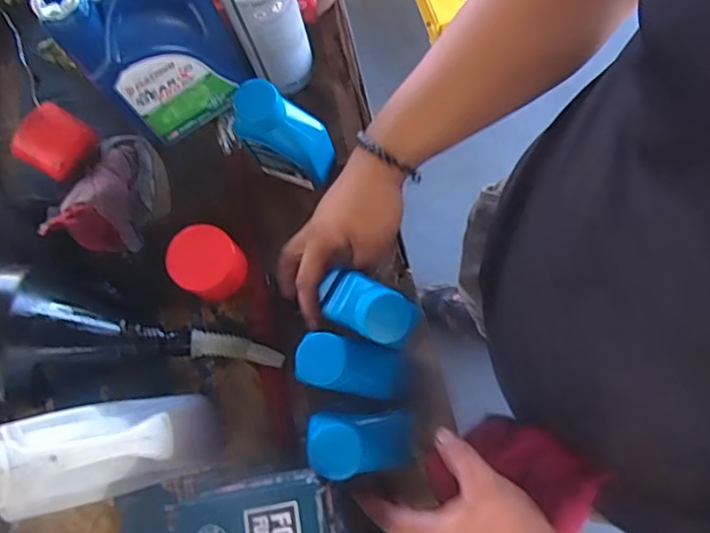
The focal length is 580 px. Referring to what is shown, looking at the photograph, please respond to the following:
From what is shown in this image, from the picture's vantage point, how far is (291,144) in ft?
1.702

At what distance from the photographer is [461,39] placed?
41.7 centimetres

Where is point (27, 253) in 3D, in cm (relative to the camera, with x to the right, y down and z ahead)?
(-32.2, -1.4, 59.1)

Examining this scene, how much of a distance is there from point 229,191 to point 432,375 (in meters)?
0.292

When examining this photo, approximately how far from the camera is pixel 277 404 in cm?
56.9

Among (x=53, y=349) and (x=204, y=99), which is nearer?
(x=53, y=349)

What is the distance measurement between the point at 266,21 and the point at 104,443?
365 mm

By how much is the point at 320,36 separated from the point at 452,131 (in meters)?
0.280

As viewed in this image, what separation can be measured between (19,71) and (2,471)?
47.4cm

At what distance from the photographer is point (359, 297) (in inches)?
17.57

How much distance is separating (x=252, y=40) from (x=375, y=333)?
0.298 m

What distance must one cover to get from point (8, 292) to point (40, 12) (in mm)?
226

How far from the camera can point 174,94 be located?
563 mm

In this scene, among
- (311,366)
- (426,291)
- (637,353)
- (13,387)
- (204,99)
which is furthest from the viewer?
(426,291)

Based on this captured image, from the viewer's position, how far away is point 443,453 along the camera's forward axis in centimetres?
42.6

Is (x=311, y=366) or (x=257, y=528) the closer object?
(x=257, y=528)

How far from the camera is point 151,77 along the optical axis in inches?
20.72

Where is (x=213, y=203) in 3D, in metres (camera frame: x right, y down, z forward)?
(-0.150, -0.068, 0.627)

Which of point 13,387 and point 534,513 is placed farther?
point 13,387

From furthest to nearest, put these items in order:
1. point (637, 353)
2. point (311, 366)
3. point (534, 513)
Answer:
1. point (311, 366)
2. point (534, 513)
3. point (637, 353)

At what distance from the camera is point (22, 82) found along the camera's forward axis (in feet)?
2.173

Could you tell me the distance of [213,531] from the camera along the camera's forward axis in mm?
398

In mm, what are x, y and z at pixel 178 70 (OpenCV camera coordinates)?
(-162, -181, 539)
